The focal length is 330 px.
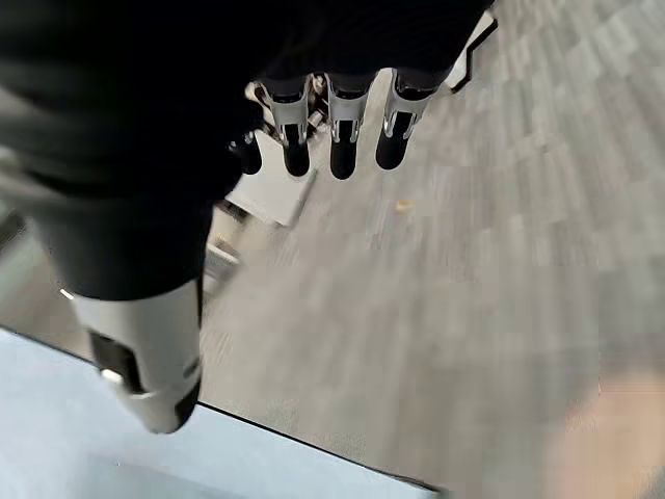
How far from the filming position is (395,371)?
3.970ft

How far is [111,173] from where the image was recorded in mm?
65

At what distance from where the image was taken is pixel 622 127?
0.938 m

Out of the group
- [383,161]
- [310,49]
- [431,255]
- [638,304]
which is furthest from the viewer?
[431,255]

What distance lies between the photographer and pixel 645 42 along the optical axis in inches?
39.67

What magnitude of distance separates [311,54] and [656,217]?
3.458 feet

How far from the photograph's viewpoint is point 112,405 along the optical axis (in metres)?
0.536

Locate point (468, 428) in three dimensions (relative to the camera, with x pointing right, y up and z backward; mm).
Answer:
(404, -437, -873)

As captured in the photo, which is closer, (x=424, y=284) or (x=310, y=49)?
(x=310, y=49)

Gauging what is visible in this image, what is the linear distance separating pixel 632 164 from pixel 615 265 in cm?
30.8

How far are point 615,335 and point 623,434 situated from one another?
8.14 inches

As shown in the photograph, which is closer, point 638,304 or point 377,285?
point 638,304

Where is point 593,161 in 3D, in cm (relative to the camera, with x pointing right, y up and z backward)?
(82.2, 30.5, -96.8)

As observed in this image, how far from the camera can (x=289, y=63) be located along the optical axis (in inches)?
2.83

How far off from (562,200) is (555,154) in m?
0.219

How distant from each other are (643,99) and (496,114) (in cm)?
67.3

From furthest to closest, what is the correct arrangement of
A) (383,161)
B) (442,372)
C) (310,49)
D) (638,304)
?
(442,372) → (638,304) → (383,161) → (310,49)

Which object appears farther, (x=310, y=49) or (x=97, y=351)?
(x=97, y=351)

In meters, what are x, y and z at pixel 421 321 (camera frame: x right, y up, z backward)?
(0.395, -0.215, -1.232)

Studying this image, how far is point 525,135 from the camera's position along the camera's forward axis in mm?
1284

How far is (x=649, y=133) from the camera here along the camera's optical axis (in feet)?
2.833

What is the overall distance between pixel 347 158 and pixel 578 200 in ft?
3.571

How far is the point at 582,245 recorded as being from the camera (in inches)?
34.26
